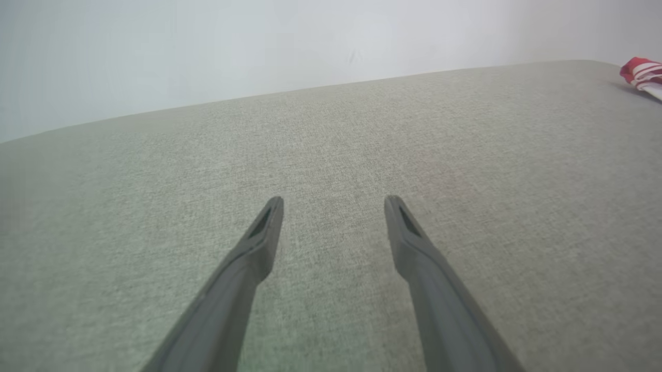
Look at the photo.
The spot at pixel column 150, row 160 sits 8 inches from the camera.
The direct distance between the spot at pixel column 106, row 306 and the spot at pixel column 505, row 232 works out to 8 inches.
The real-world distance between the spot at pixel column 586, row 139 and the spot at pixel column 138, row 297 is approximately 12 inches.
The distance from the camera to the spot at pixel column 505, row 232 comes out to 5 inches.
